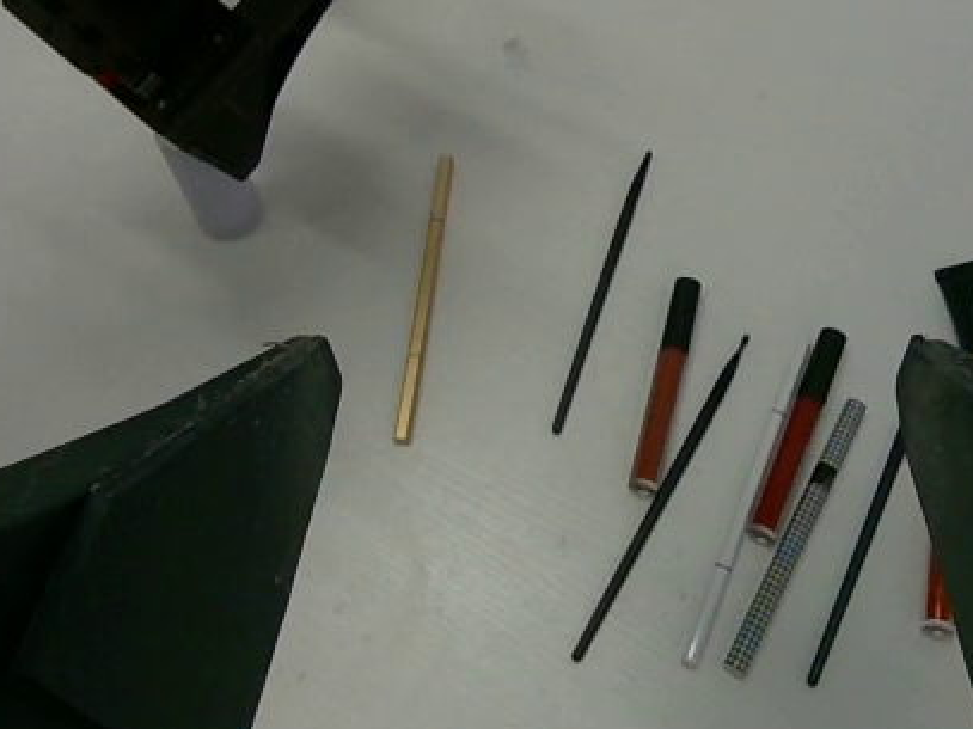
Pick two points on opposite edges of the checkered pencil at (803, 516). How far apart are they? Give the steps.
Physical size: about 12.8 cm
Edges: (733, 673), (856, 401)
Apparent size = sqrt((856 - 733)^2 + (673 - 401)^2) = 299 px
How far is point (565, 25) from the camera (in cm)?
54.2
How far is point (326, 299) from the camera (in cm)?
44.3
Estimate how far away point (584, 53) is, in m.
0.532
